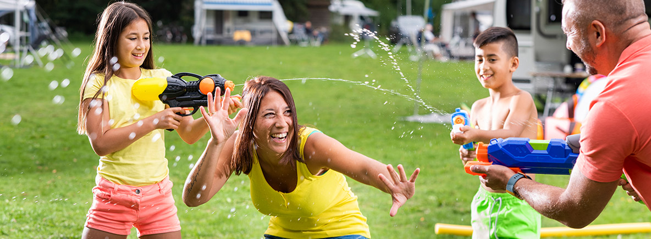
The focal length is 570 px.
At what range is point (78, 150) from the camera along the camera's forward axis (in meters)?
7.39

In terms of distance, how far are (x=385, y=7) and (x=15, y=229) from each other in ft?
162

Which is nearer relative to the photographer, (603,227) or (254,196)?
(254,196)

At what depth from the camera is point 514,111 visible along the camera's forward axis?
129 inches

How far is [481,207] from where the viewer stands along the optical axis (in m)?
3.34

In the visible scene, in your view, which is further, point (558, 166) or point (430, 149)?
point (430, 149)

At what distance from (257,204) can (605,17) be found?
5.88 ft

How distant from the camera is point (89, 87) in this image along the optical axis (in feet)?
9.31

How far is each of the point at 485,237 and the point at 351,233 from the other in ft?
3.15

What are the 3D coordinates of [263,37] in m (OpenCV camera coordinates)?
(-3.58, -4.75, 33.00)

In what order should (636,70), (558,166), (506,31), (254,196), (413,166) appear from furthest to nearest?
(413,166) → (506,31) → (254,196) → (558,166) → (636,70)

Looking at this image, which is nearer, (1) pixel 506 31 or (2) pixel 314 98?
(1) pixel 506 31

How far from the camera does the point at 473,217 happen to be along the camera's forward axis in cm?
341

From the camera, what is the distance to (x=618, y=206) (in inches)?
220

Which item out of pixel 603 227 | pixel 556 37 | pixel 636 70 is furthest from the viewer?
pixel 556 37

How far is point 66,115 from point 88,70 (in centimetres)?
795

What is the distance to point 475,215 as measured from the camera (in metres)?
3.38

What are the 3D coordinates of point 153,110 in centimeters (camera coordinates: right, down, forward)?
(-90, -5, 299)

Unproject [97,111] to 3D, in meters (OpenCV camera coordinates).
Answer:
(-1.13, -0.04, 2.81)

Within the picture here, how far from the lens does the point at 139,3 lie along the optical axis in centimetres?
3441

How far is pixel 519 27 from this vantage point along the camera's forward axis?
11055 mm

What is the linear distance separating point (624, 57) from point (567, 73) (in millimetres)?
8185

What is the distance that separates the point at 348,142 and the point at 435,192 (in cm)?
248
